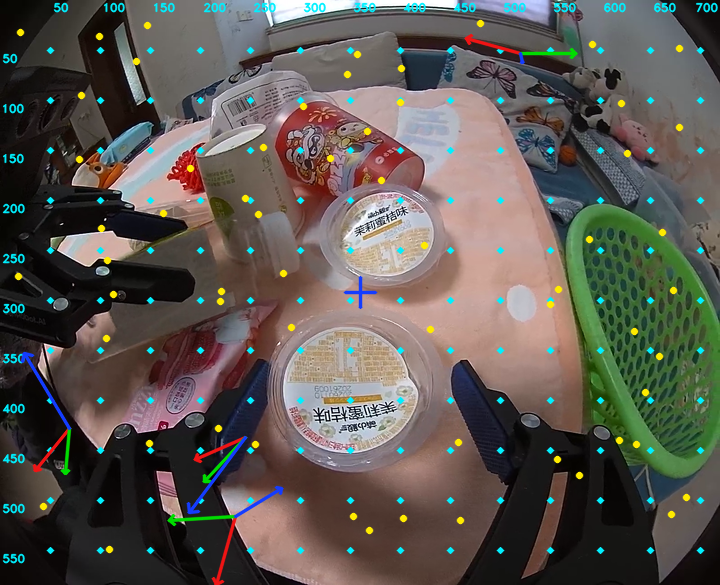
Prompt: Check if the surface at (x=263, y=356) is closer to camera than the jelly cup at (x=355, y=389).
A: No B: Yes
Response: A

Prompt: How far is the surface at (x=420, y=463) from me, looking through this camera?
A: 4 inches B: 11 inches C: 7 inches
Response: A

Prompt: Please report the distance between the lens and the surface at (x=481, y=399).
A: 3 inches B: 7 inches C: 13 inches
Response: A

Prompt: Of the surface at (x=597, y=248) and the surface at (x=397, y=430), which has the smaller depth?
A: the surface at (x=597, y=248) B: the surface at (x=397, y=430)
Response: B

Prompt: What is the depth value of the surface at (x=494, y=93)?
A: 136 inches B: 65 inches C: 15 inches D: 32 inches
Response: D

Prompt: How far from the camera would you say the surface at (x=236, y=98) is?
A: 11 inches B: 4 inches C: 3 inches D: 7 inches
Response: D

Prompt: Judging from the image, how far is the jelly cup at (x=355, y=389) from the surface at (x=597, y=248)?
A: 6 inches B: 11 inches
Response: B

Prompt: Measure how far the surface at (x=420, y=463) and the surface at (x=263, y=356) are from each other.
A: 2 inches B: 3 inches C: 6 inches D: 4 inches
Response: D

